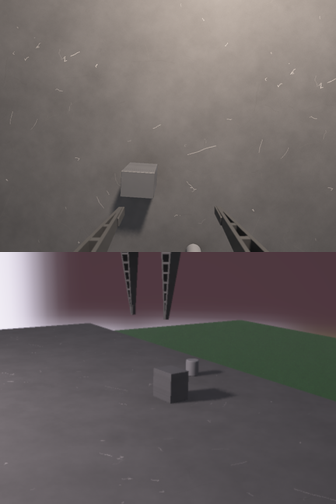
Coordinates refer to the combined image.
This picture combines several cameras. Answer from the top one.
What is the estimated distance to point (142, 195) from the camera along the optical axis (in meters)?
0.205

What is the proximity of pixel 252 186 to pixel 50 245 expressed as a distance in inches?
13.14

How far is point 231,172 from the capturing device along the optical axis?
24.7 centimetres

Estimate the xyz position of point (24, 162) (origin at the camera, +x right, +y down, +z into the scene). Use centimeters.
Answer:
(-22.8, 5.9, 25.5)

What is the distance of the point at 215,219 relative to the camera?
9.80 inches

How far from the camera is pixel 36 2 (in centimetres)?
24.8

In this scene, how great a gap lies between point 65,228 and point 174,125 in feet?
0.787

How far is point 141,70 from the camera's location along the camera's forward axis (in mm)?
246

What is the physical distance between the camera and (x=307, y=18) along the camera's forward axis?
0.780ft

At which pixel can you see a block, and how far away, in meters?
[139, 180], 0.205 meters

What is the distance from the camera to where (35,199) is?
0.256m

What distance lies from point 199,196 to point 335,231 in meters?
0.213

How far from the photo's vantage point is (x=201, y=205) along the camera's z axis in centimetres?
24.9

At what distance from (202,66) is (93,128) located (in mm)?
195

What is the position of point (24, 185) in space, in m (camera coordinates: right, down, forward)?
(-0.229, 0.094, 0.256)
